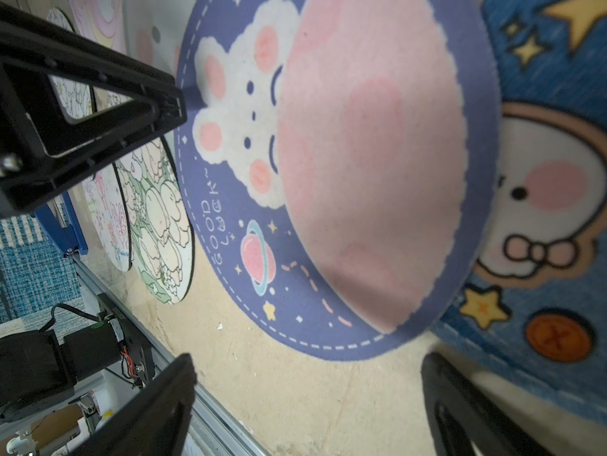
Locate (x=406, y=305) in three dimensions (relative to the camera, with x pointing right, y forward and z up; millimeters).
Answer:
(39, 96, -27)

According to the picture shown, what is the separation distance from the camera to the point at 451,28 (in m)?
0.069

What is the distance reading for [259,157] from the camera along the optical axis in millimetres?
130

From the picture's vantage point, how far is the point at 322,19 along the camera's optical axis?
92 mm

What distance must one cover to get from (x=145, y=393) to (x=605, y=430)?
0.128 meters

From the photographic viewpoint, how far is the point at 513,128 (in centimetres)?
6.6

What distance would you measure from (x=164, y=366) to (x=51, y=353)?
16.0 centimetres

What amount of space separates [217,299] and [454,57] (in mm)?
191

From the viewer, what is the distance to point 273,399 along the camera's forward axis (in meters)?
0.173

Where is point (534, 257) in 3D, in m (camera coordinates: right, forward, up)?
(0.064, 0.069, -0.008)

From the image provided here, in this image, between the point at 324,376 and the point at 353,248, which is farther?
the point at 324,376

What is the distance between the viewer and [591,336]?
65 mm

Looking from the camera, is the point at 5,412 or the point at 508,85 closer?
the point at 508,85

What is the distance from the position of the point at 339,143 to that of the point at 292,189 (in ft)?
0.104

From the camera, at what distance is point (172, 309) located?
26.1 cm

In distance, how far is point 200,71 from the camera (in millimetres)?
145

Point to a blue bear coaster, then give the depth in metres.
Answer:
(580, 198), 0.061 metres
